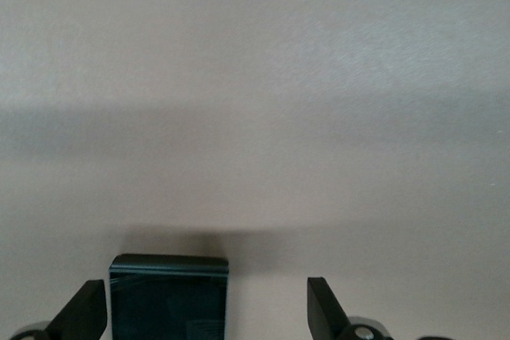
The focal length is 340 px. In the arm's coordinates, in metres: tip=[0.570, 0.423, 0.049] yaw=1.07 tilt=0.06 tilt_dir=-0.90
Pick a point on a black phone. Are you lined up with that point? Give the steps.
Black phone: pixel (170, 313)
Going straight down, the gripper lands at: (212, 242)
Error right in the picture ≈ -0.026 m
Error up in the picture ≈ -0.038 m
Picture right, in the arm's axes = (cos(yaw), sin(yaw)) = (cos(1.07), sin(1.07)) = (0.480, 0.877)
Picture up, in the arm's axes = (-sin(yaw), cos(yaw)) = (-0.877, 0.480)
Move = error right × picture right + error up × picture up = -0.026 × (0.480, 0.877) + (-0.038) × (-0.877, 0.480) = (0.021, -0.041) m
New position = tip + move = (0.570, 0.423) + (0.021, -0.041) = (0.591, 0.382) m
Length of the move = √(0.021² + (-0.041)²) = 0.046 m
Lined up (within 0.02 m)? 0.046 ≥ 0.02, so no
